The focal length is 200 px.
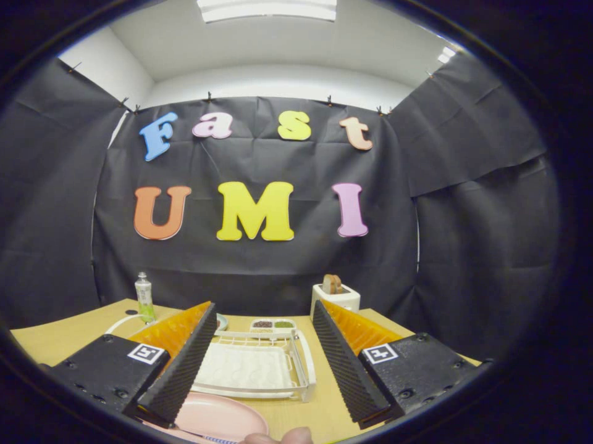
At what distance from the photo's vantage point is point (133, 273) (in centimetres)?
63.0

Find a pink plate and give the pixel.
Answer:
(222, 414)

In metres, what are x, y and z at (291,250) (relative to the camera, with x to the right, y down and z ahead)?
(-0.017, 0.129, 0.795)

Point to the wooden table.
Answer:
[64,339]

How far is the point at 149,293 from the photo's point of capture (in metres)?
0.46

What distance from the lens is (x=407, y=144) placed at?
897 mm

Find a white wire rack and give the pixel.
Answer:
(252,369)

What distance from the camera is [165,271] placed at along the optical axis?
67.3cm

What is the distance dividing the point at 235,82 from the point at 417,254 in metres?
1.52

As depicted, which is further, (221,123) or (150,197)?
(221,123)

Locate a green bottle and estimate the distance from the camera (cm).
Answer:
(144,298), 44.2 cm

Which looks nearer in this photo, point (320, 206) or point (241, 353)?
point (241, 353)

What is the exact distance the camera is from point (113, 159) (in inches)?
25.05

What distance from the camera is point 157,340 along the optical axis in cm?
6.4

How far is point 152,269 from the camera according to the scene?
2.160ft

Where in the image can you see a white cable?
(120, 322)

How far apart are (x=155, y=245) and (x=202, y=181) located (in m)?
0.38

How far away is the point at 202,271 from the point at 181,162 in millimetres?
556

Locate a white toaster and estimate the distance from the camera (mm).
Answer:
(335, 297), 530 mm

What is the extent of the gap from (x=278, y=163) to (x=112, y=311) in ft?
3.28

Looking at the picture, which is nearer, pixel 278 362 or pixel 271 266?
pixel 278 362

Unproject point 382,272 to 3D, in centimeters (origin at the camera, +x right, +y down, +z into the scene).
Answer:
(42.0, 27.1, 86.2)

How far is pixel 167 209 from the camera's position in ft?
2.32
